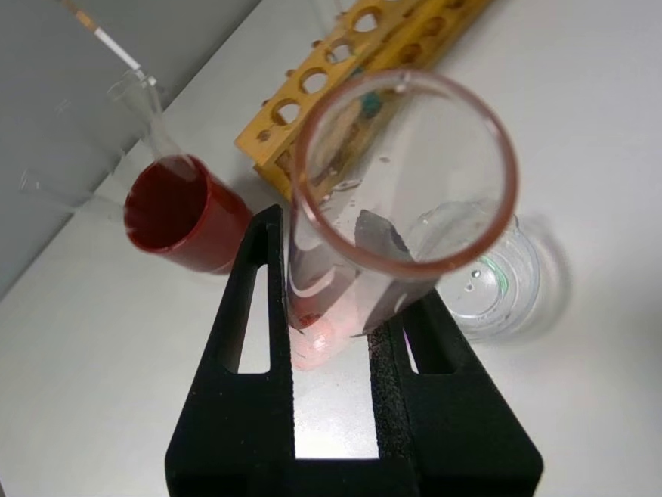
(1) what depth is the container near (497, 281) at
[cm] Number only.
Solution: 35.7
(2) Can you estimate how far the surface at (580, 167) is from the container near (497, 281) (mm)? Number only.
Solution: 100
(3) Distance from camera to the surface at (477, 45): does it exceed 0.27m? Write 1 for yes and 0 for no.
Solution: 1
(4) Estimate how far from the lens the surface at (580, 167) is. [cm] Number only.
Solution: 36.2
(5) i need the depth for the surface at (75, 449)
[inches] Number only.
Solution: 17.0
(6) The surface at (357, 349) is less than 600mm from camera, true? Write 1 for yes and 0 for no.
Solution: 1
